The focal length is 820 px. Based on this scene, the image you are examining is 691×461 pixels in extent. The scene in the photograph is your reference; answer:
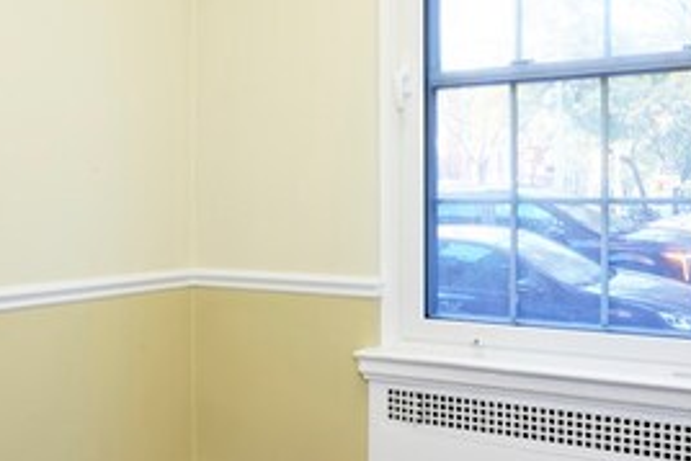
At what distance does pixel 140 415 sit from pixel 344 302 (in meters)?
0.84

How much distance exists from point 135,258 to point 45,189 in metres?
0.48

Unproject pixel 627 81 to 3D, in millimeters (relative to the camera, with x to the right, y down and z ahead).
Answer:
(816, -441, 2474)

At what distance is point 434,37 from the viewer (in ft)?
9.01

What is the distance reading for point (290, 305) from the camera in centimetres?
294

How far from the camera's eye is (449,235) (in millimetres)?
2748

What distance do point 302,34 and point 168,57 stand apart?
53cm

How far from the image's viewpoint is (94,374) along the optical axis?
8.90 ft

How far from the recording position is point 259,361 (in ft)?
9.87

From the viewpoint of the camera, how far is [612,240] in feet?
8.24

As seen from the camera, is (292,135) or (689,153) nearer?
(689,153)

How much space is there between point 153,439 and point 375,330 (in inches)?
36.0

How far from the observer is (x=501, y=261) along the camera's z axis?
2668 mm

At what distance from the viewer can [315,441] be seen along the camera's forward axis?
2896mm

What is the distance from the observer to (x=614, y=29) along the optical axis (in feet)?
8.14

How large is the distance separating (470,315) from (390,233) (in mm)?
370

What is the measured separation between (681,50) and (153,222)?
181 centimetres

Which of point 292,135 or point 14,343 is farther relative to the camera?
point 292,135

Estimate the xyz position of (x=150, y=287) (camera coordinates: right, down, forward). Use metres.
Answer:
(-0.71, 0.20, 2.94)

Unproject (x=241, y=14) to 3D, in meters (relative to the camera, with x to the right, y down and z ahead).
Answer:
(-0.40, -0.81, 3.00)
